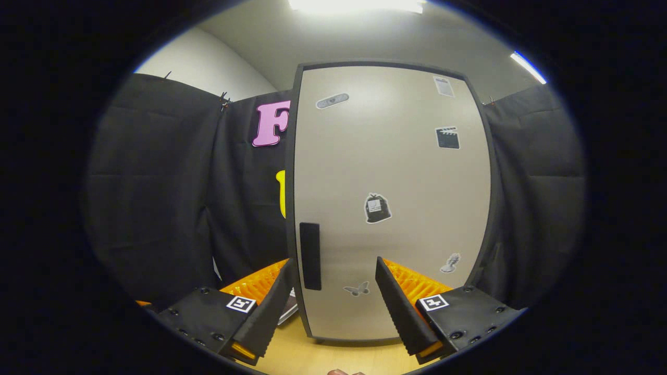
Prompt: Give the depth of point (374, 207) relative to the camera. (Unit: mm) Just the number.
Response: 259

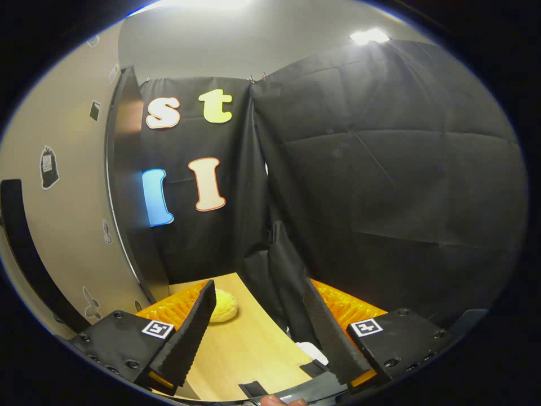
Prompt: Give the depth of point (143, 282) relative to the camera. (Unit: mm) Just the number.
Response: 300

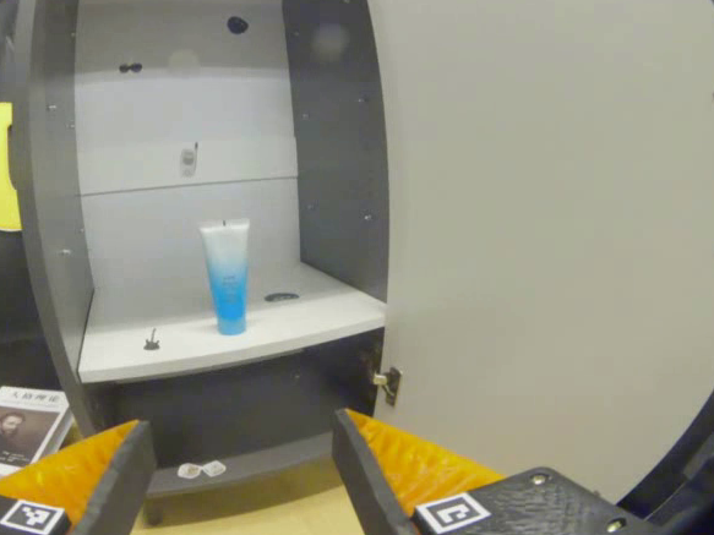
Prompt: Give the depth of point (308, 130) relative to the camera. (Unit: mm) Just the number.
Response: 603

